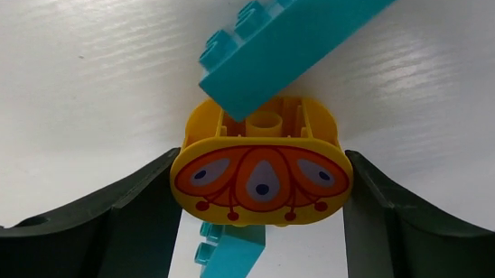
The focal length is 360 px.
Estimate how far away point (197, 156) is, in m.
0.116
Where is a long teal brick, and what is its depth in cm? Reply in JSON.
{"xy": [299, 26], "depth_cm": 10.4}
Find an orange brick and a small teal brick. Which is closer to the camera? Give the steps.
Orange brick: pixel (261, 171), depth: about 11.8 cm
Small teal brick: pixel (229, 254), depth: about 15.2 cm
Comparison: 11.8 < 15.2
Closer to the camera: orange brick
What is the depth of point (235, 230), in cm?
15.0
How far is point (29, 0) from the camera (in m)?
0.127
